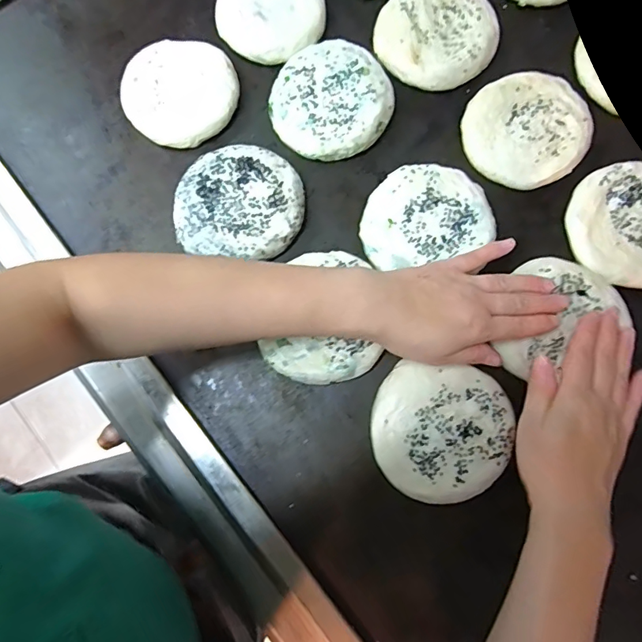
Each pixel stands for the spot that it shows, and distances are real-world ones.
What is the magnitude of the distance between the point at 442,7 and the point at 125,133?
1.147ft

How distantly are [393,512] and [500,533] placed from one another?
0.290 ft

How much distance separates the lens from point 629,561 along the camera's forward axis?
0.399 metres

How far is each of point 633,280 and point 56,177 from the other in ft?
1.878

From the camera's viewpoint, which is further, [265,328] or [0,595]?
[265,328]

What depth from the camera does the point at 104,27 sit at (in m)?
0.492

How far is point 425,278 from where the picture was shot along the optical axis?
14.21 inches

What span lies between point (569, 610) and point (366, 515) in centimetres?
16.1

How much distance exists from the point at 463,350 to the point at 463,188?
16.8 centimetres

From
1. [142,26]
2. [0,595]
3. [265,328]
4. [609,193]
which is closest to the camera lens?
[0,595]

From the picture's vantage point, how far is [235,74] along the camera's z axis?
0.465 metres

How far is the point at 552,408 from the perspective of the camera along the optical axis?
0.350 m

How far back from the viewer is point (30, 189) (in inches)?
18.16

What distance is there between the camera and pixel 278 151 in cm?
45.6

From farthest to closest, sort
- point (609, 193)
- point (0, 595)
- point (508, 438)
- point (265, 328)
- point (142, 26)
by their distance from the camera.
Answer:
point (142, 26) > point (609, 193) > point (508, 438) > point (265, 328) > point (0, 595)

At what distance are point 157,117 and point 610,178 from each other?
1.453ft

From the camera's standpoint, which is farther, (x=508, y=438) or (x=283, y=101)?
(x=283, y=101)

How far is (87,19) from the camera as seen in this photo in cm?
49.5

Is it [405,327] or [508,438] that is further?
[508,438]

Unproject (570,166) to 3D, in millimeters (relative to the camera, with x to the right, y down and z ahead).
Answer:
(244, -151, 449)

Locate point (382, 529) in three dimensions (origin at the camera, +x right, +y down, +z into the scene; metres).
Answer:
(0.053, 0.181, 0.399)

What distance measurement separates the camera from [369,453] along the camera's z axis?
40.9 centimetres

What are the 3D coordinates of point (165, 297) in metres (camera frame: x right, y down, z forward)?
(-0.100, -0.015, 0.294)
